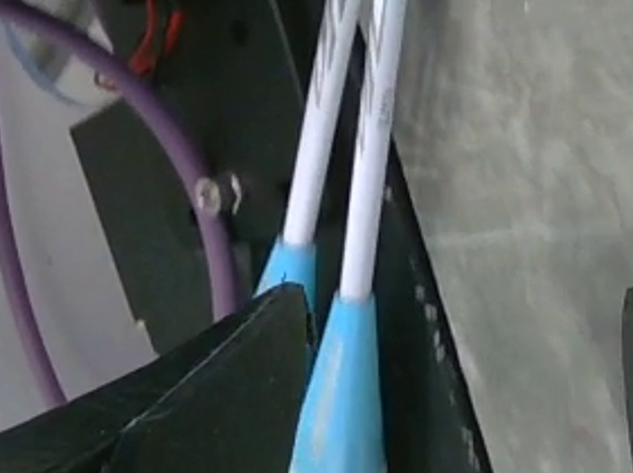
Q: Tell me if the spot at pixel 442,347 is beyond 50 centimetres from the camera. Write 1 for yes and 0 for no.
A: 0
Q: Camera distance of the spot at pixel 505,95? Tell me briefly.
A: It's 18.2 centimetres away.
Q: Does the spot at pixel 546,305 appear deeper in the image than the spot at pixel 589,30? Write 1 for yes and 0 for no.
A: 1
